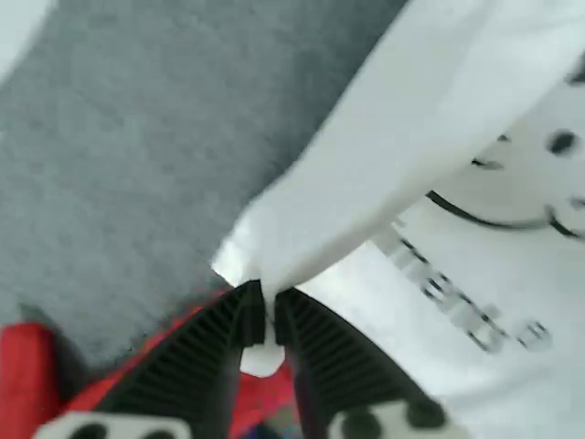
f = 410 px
In the real scene, pixel (220,229) and pixel (442,237) are separated by 0.123 meters, point to point.
Of pixel (220,229) and pixel (34,271), the one sitting further away is pixel (34,271).
From where the picture was taken, pixel (158,378) is about 0.088 meters away.
From the camera's viewpoint, the farther of pixel (187,224) and pixel (442,237) is pixel (187,224).
The depth at pixel (578,199) is 0.175 meters.
